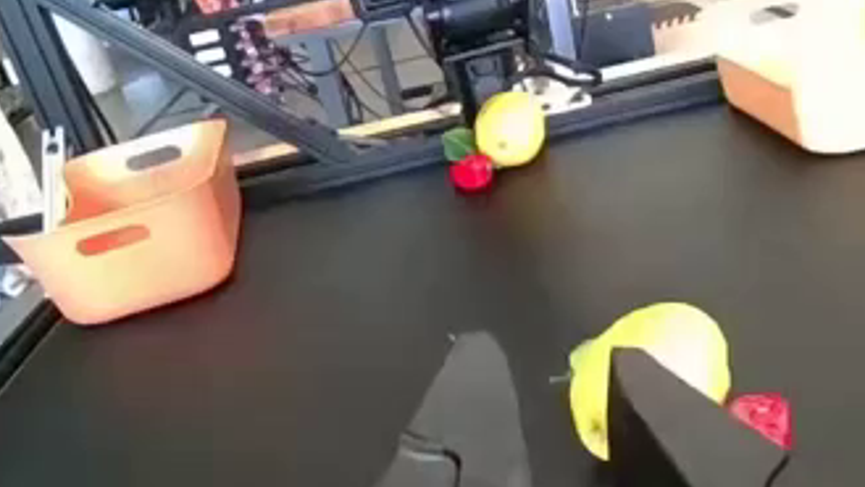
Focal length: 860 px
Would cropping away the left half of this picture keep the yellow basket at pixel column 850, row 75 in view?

yes

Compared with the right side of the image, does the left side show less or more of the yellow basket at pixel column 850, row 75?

less

